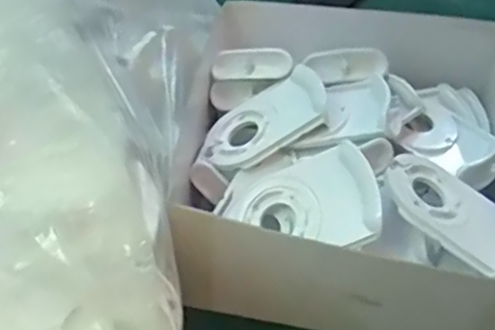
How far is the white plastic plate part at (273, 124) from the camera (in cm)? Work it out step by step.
Endpoints: (206, 160), (321, 81)
Real span ≈ 8.8 cm
Span in pixels = √((321 − 206)² + (160 − 81)²) = 140 px
Focal length ≈ 630 px
Depth = focal length × real span / span in pixels = 630 × 8.8 / 140 = 39.6 cm
